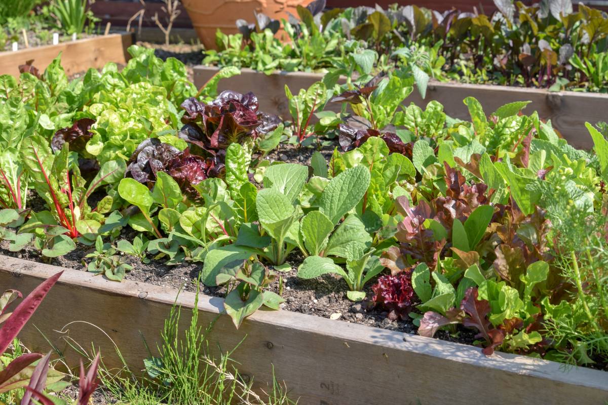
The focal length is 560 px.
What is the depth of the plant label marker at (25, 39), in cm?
498.8
